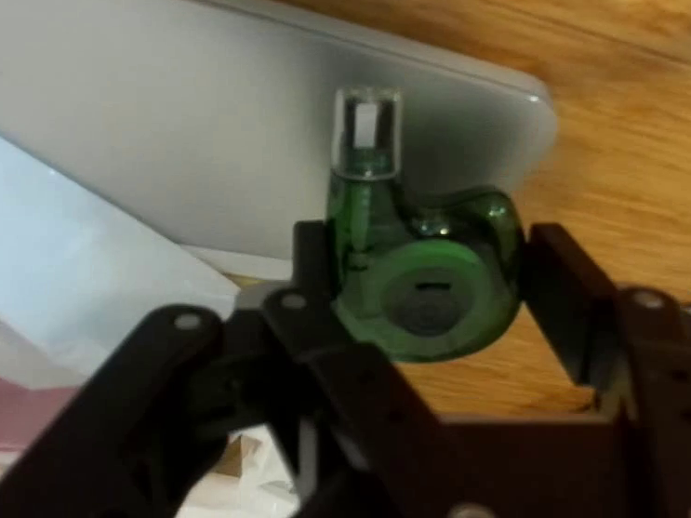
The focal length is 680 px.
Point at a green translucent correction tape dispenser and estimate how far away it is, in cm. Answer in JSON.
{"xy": [426, 249], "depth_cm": 15.1}
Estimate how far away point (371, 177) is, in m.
0.15
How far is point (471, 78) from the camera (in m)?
0.16
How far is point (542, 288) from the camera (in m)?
0.16
